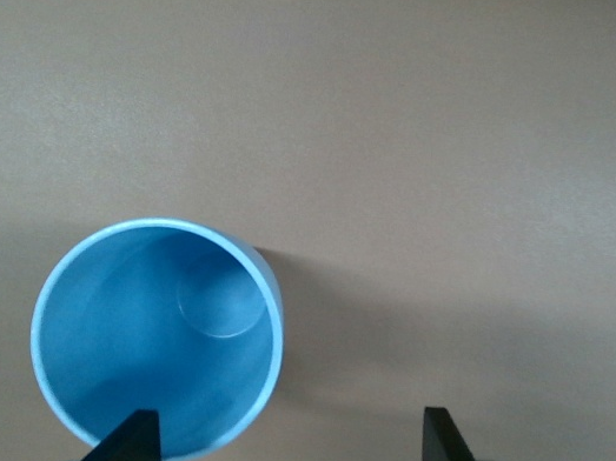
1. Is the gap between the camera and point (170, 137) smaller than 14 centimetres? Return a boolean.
False
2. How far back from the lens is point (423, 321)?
Approx. 24.6 centimetres
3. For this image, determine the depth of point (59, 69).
Approx. 24.6 centimetres
